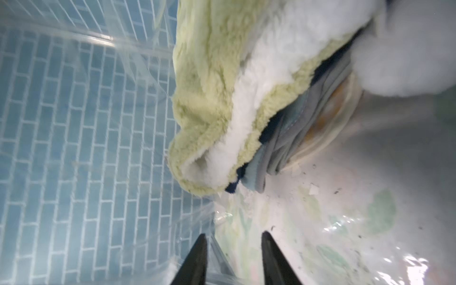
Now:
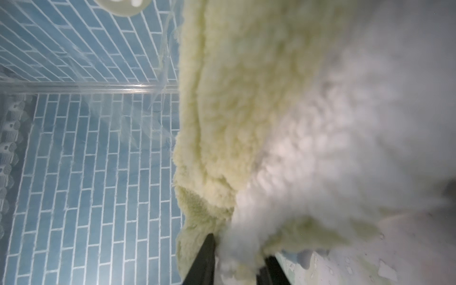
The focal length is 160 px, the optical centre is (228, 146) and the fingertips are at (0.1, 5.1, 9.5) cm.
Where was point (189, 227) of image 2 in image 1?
[186, 127]
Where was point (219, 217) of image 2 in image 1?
[211, 124]
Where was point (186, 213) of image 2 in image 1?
[184, 122]
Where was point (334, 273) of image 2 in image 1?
[281, 205]
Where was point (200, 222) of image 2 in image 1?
[196, 124]
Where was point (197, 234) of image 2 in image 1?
[192, 130]
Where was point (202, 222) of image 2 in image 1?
[198, 124]
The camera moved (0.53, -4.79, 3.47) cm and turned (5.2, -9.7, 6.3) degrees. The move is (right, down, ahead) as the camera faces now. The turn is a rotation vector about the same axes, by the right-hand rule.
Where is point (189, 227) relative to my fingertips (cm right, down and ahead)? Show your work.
Match in image 1: (186, 127)
Lens distortion: small, but non-square pixels can throw off triangulation
Depth ≈ 10.2 cm
Right of the camera ≈ -2.5 cm
Down from the camera ≈ 4.8 cm
From the fingertips = (right, down, depth) − fingertips = (-2.5, 4.8, 10.2) − (0.1, 5.1, 9.5) = (-2.6, -0.3, 0.7) cm
Between the fingers? maybe
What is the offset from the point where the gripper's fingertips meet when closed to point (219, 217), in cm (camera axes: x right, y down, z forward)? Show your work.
Match in image 1: (211, 124)
Lens distortion: small, but non-square pixels can throw off triangulation
Depth ≈ 9.2 cm
Right of the camera ≈ -0.6 cm
Down from the camera ≈ 3.8 cm
From the fingertips = (right, down, depth) − fingertips = (-0.6, 3.8, 9.2) − (0.1, 5.1, 9.5) = (-0.7, -1.3, -0.3) cm
Between the fingers? maybe
